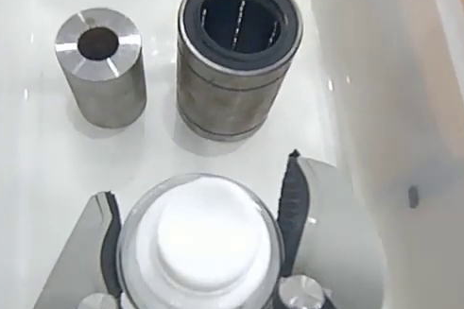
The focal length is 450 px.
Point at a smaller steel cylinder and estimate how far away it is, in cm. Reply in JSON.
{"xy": [100, 67], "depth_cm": 19.7}
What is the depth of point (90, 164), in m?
0.237
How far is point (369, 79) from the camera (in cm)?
22.1
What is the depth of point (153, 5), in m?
0.266
